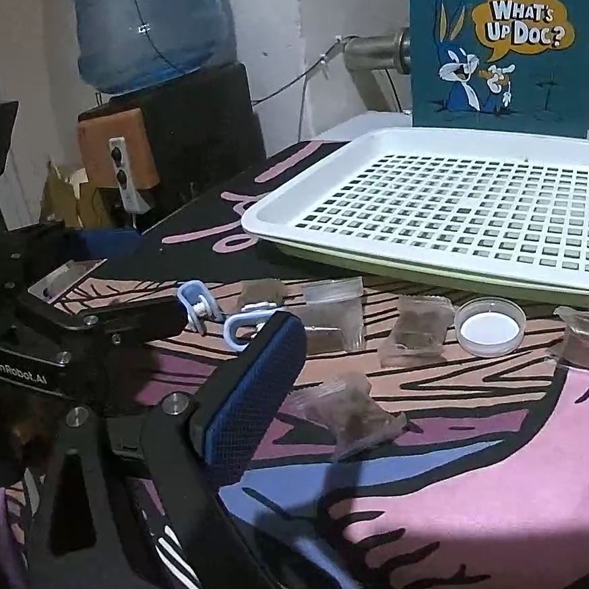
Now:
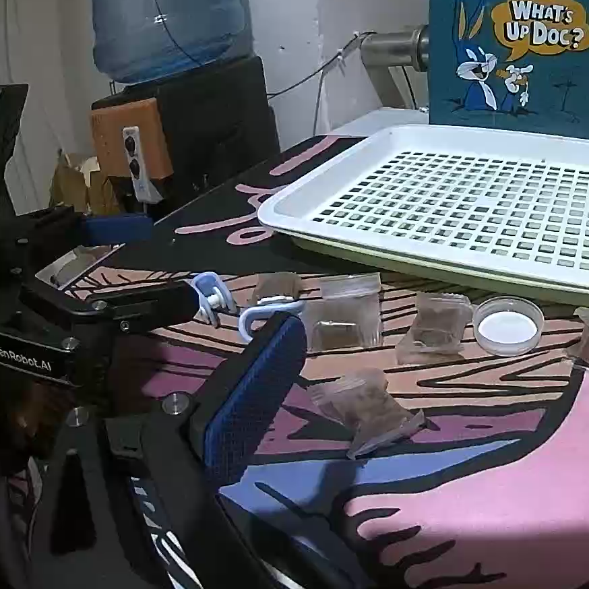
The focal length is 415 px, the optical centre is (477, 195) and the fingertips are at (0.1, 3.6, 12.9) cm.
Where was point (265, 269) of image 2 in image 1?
[250, 277]
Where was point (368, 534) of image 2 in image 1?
[353, 536]
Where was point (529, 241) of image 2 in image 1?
[511, 241]
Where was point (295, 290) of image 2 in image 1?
[279, 296]
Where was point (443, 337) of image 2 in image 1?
[424, 339]
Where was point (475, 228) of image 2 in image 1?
[457, 229]
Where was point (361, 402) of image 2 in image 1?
[343, 406]
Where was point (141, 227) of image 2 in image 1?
[129, 238]
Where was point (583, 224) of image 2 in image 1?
[566, 222]
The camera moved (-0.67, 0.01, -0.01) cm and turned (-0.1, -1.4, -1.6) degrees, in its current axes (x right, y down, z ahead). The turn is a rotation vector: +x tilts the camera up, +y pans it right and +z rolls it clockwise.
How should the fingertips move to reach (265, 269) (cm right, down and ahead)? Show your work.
Match in image 1: (250, 277)
Lens distortion: too large to triangulate
Depth by eye ≈ 28.5 cm
Right of the camera ≈ -16.2 cm
Down from the camera ≈ 5.7 cm
From the fingertips = (right, down, depth) - fingertips = (-16.2, 5.7, 28.5) - (0.1, 3.6, 12.9) = (-16.3, 2.1, 15.6) cm
Between the fingers? no
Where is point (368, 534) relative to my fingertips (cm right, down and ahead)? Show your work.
Match in image 1: (353, 536)
Lens distortion: too large to triangulate
Depth by eye ≈ 12.0 cm
Right of the camera ≈ -4.4 cm
Down from the camera ≈ 13.5 cm
From the fingertips = (right, down, depth) - fingertips = (-4.4, 13.5, 12.0) - (0.1, 3.6, 12.9) = (-4.5, 9.9, -0.9) cm
Between the fingers? no
